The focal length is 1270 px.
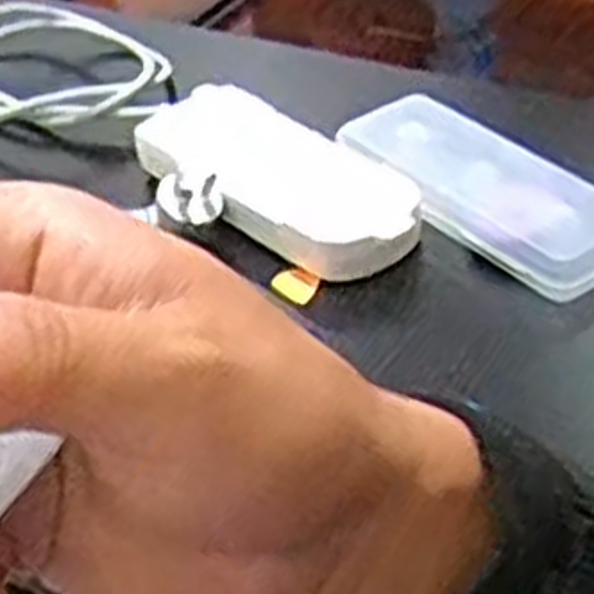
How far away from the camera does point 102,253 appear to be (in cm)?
23.2

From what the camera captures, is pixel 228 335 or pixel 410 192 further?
pixel 410 192

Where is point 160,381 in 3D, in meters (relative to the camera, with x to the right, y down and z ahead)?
(-0.022, 0.014, 0.209)

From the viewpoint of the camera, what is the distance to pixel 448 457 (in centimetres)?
26.8

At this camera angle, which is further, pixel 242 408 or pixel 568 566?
pixel 568 566

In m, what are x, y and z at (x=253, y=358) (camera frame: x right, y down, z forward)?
(-0.008, 0.011, 0.225)

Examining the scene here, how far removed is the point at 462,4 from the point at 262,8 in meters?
0.694

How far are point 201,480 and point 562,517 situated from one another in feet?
0.330

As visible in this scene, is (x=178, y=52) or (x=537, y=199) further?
(x=178, y=52)

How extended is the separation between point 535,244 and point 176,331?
1.491 feet

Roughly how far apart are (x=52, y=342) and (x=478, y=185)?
0.516 metres

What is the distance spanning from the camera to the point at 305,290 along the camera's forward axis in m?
0.665

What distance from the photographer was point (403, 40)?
235.6 centimetres

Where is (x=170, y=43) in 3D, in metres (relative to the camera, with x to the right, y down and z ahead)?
(-0.091, -0.183, 0.930)

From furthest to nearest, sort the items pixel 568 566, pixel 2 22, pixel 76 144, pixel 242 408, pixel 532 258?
pixel 2 22
pixel 76 144
pixel 532 258
pixel 568 566
pixel 242 408

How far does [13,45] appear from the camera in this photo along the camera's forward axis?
0.892 metres

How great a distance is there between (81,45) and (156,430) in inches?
28.25

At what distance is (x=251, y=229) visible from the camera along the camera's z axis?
0.693m

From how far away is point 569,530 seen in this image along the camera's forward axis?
28.1 centimetres

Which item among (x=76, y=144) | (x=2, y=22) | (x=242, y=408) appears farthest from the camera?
(x=2, y=22)

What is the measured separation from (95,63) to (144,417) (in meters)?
0.715

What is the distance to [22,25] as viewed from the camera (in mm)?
894

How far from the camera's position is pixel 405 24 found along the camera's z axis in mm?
2316
